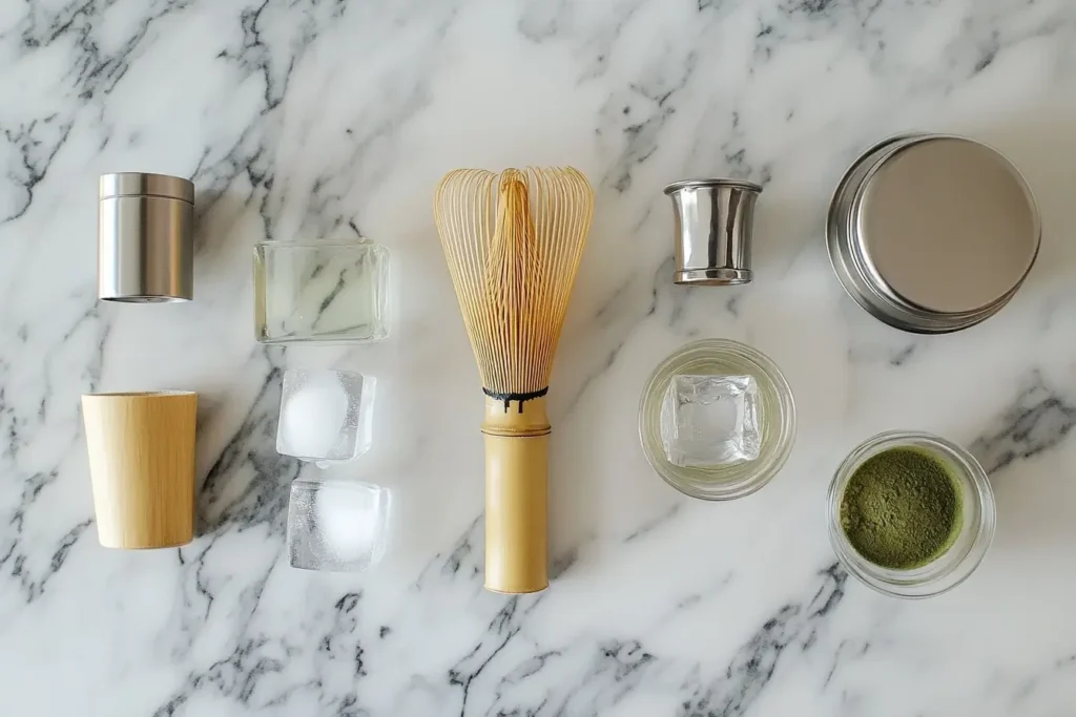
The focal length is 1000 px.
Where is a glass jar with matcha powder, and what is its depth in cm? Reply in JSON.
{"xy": [910, 512], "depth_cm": 31.9}
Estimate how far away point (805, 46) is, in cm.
34.0
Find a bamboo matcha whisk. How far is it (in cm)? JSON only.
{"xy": [514, 339], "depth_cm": 31.5}
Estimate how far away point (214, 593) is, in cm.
34.8
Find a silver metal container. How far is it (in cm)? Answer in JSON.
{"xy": [932, 232], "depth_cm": 31.7}
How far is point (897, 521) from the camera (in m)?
0.319
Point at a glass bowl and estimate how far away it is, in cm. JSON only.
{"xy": [959, 547], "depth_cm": 32.3}
